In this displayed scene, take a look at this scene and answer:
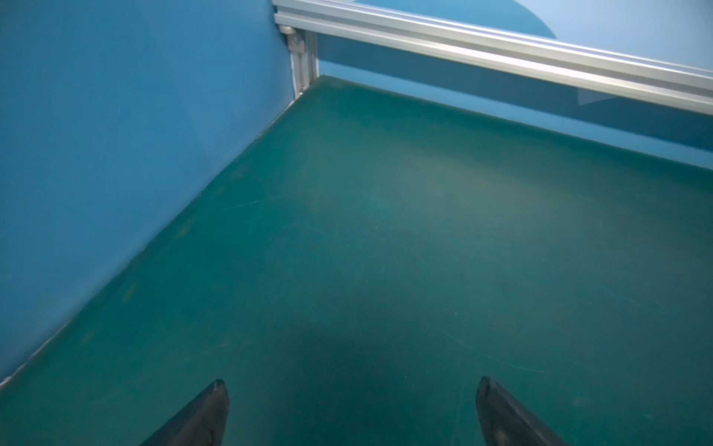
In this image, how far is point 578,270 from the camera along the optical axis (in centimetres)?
21.7

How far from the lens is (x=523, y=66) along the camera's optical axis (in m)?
0.287

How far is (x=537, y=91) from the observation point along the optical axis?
1.094 feet

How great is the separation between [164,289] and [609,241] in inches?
15.58

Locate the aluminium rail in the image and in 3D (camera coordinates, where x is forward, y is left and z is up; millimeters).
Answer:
[501,50], at (292, -176, 208)

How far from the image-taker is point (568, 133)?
0.339 m

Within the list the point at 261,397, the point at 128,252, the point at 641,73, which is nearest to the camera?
the point at 261,397

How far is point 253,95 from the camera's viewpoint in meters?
0.326

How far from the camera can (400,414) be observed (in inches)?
6.06

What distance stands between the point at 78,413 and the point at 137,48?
24.9cm

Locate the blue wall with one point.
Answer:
(115, 135)

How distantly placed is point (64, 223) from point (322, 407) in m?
0.220

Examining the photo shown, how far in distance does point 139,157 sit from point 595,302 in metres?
0.399

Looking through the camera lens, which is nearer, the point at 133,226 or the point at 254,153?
the point at 133,226

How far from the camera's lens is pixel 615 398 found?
16.3cm

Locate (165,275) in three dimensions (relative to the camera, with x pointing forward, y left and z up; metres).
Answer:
(0.200, 0.149, -0.026)

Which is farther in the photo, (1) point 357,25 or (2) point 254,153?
(1) point 357,25

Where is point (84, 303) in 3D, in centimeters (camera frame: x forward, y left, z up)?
(18.7, 20.2, -4.3)

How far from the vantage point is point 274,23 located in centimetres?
33.8
